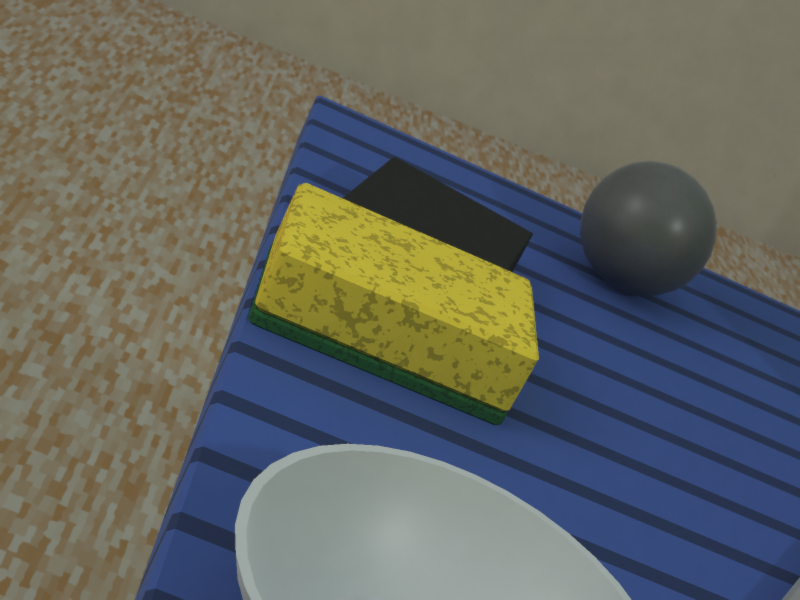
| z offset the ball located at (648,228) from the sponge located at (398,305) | 0.156m |
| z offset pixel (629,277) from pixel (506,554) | 0.261m |
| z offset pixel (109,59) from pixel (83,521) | 1.098m |
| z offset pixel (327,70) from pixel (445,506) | 2.608m |
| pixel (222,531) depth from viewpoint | 0.400m |
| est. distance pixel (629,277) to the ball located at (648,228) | 0.028m |
